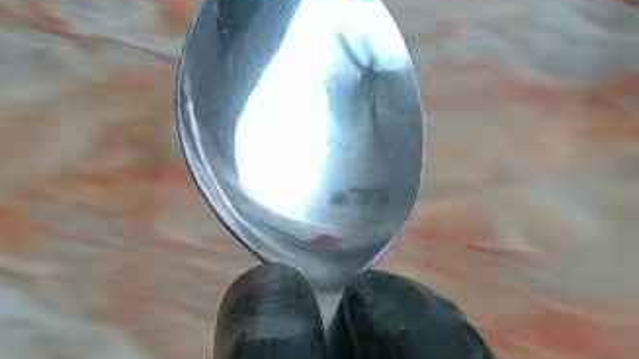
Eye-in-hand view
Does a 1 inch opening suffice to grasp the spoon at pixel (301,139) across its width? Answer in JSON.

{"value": false}

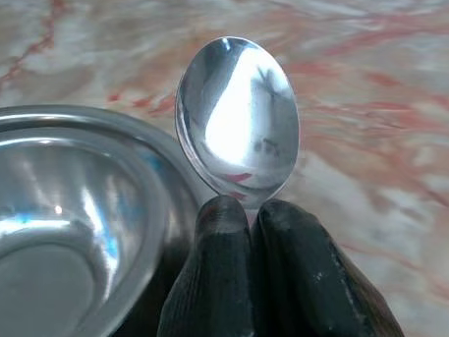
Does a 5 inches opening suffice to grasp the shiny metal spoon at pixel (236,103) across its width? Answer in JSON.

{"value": true}

